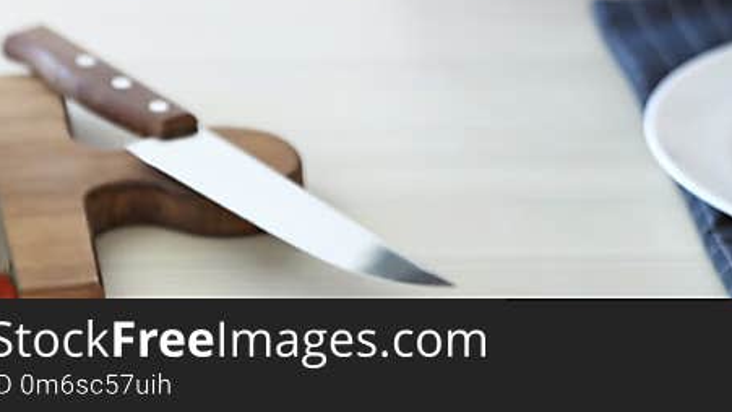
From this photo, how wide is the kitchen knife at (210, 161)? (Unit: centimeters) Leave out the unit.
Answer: 2.7
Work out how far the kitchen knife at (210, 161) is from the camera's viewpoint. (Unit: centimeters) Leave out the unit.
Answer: 149.1
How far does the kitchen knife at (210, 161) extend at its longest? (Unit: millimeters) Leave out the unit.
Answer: 234
